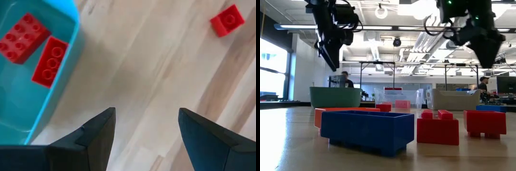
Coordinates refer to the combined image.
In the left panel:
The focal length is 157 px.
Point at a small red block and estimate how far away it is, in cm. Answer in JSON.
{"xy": [227, 20], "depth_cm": 22.5}
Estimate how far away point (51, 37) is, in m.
0.202
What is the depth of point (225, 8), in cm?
23.8
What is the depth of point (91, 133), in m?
0.068
